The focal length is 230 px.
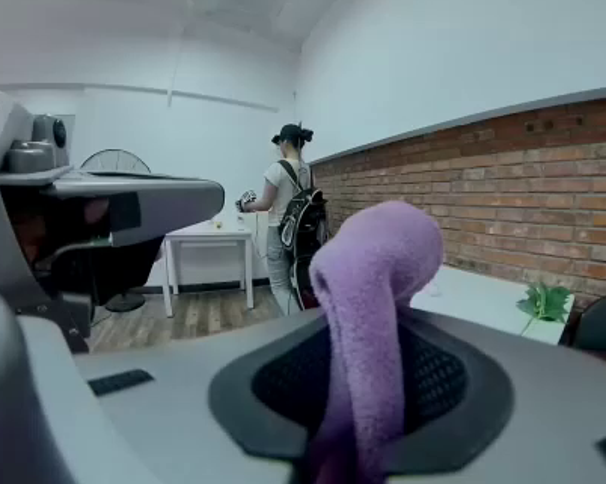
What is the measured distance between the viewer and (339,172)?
1.873 m

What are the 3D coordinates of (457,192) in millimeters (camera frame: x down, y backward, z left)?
(-208, -858, -698)

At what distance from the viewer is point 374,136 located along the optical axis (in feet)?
3.867

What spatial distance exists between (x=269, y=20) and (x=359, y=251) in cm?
307.0

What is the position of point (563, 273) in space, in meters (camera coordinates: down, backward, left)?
(0.170, -0.471, -0.860)

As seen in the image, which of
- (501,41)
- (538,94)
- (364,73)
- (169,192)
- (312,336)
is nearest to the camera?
(312,336)

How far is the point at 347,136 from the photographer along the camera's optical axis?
4.782 feet

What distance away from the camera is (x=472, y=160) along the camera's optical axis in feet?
2.485

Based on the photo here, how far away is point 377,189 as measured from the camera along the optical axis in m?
1.419

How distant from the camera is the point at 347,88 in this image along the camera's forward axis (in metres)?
1.392

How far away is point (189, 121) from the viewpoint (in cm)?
217.4

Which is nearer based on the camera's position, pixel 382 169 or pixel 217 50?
pixel 382 169

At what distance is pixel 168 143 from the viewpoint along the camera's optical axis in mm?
2153

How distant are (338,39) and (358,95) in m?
0.758

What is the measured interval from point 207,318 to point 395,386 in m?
2.272

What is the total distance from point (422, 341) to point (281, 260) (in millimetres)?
1520

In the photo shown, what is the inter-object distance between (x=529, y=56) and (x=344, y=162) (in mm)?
1515

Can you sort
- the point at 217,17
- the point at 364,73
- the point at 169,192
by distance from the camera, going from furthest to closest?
the point at 217,17, the point at 364,73, the point at 169,192

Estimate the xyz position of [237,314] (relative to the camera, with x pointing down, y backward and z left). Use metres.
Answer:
(0.668, -2.172, 0.612)

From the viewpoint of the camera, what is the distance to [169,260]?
2405mm

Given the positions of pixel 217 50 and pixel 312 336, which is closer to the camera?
pixel 312 336

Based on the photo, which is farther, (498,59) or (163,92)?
(163,92)

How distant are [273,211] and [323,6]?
216.5 cm
